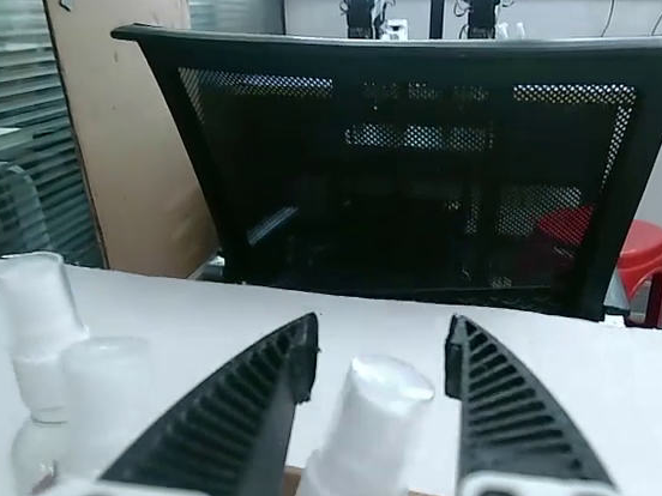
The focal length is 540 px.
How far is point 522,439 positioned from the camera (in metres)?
0.09

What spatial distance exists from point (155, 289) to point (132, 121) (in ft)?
1.97

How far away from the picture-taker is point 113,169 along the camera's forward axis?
0.95 metres

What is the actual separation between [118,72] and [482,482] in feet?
3.25

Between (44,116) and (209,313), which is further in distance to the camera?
(44,116)

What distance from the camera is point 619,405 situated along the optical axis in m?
0.34

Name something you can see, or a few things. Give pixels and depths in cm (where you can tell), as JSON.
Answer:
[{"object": "red stool", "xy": [644, 248]}, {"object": "brown board", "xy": [122, 127], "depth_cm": 96.3}, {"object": "black mesh chair", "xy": [435, 174]}]

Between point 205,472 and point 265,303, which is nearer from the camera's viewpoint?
point 205,472

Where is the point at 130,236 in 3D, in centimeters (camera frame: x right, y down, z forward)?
(-37.4, -2.1, 101.8)

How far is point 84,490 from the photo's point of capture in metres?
0.08

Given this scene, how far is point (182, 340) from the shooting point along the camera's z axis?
0.41 m

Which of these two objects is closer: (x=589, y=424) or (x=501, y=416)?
(x=501, y=416)

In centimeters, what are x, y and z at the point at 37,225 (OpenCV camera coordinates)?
(-54.3, -4.1, 101.5)

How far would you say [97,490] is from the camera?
0.251 feet

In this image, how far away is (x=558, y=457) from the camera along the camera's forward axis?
0.09 metres

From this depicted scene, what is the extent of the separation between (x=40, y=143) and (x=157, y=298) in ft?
2.28

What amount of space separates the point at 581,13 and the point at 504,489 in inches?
73.02

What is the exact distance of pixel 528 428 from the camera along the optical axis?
3.62 inches
